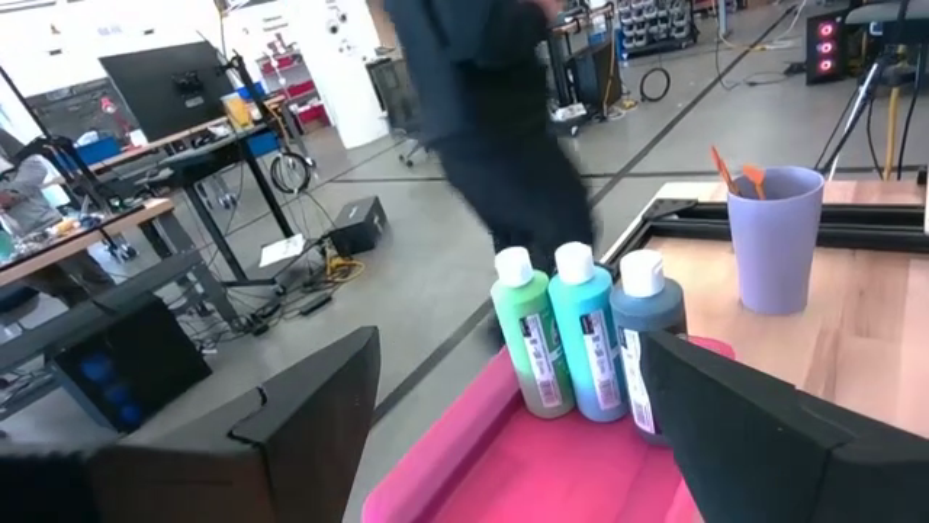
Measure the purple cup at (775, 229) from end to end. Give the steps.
Actual size ≈ 14.3 cm
Opposite edges: (775, 167), (775, 314)
Size in the image = 314 - 167 = 147 px
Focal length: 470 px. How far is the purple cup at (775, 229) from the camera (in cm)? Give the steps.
Depth = focal length * actual size / size in the image = 470 * 14.3 / 147 = 45.7 cm
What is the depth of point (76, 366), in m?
2.004
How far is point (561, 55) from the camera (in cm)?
410.4
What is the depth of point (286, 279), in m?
3.183
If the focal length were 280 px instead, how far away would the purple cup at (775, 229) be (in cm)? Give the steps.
Depth = focal length * actual size / size in the image = 280 * 14.3 / 147 = 27.2 cm
